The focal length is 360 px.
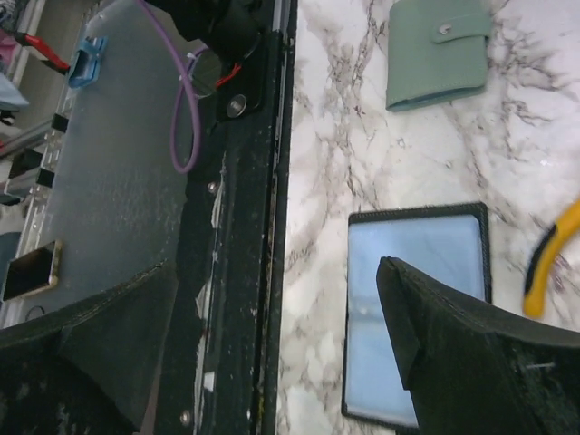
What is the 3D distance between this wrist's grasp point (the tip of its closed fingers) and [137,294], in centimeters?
5.8

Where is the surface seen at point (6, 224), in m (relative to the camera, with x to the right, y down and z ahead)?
(-0.645, 0.009, 0.791)

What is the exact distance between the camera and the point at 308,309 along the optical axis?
30.7cm

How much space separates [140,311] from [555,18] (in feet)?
1.10

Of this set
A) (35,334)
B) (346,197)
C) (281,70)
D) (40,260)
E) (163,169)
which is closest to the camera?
(35,334)

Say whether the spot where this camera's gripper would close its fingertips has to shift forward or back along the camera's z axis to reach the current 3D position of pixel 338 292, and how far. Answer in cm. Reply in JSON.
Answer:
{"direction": "forward", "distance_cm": 14.7}

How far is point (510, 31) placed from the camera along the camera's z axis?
27.4cm

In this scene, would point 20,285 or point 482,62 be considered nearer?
point 482,62

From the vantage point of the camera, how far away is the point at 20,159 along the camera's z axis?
0.76m

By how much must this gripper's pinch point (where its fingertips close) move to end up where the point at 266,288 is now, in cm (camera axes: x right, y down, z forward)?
(-1.9, 4.6, 19.3)

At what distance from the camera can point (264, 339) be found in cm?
33.0

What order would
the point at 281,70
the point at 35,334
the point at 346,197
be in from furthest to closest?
the point at 281,70 > the point at 346,197 > the point at 35,334

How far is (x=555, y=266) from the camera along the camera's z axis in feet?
0.72

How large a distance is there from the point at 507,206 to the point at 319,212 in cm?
15.0

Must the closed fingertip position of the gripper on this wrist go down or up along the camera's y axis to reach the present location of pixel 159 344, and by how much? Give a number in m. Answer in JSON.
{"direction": "down", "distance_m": 0.026}

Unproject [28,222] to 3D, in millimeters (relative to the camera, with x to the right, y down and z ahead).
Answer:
(-508, 5, 674)

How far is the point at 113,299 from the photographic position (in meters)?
0.10

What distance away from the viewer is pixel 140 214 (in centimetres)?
47.7

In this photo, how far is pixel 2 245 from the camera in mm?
767

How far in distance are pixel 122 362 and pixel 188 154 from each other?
0.38 metres

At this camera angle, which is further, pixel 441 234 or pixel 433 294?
pixel 441 234

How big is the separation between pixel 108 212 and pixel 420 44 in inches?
18.44

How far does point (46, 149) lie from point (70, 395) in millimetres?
805

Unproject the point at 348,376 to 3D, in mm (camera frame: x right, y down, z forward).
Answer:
(42, 119, 268)

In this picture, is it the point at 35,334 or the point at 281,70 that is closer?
the point at 35,334

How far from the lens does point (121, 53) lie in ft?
2.13

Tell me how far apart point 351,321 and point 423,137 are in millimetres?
160
